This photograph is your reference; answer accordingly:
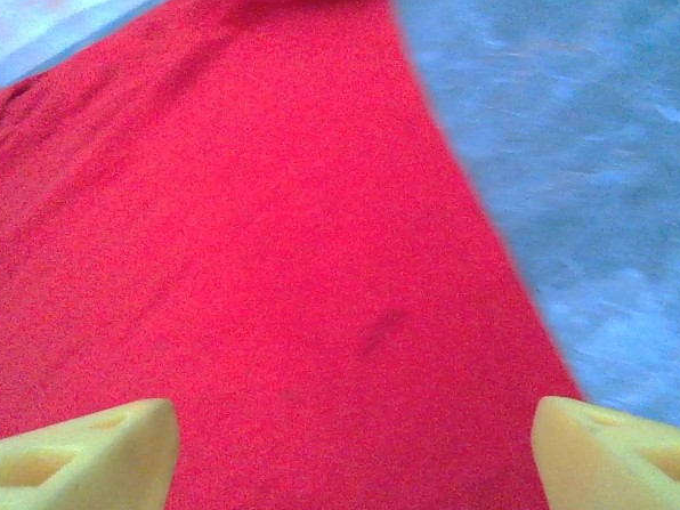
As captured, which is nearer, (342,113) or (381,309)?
(381,309)

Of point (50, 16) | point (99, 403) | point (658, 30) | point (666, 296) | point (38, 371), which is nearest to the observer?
point (666, 296)

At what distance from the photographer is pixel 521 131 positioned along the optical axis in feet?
0.726

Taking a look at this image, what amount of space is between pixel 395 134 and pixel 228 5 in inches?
7.64

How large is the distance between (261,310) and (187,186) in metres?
0.114

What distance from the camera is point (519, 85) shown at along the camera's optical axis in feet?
0.760

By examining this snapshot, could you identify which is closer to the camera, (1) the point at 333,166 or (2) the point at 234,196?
(1) the point at 333,166

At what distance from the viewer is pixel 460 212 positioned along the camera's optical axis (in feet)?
0.712

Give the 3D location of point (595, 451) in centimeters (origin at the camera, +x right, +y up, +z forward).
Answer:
(4.1, -3.1, 7.0)

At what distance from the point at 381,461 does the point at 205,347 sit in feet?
0.372

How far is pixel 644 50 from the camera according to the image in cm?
21.1

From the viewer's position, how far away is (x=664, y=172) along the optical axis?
18.8 centimetres

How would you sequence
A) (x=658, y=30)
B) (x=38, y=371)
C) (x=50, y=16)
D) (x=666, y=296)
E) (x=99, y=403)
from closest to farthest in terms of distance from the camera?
(x=666, y=296)
(x=658, y=30)
(x=99, y=403)
(x=38, y=371)
(x=50, y=16)

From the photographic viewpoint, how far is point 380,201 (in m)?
0.237

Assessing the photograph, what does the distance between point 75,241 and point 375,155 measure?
0.227m

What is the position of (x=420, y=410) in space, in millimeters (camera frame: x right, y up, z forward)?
(35, -67, 191)

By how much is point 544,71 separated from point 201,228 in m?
0.216

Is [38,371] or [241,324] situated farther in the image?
[38,371]

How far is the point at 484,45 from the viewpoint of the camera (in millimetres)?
250

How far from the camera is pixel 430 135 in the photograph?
0.791 feet

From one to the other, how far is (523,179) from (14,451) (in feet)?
0.686

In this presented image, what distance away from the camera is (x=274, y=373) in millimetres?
224

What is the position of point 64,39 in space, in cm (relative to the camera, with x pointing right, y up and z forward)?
(-29.1, 22.8, 47.2)
